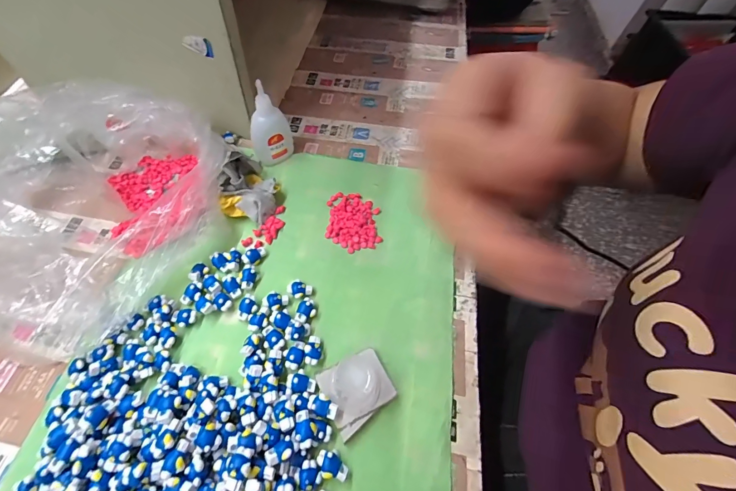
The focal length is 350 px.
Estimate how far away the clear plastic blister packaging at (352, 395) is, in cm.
25.1
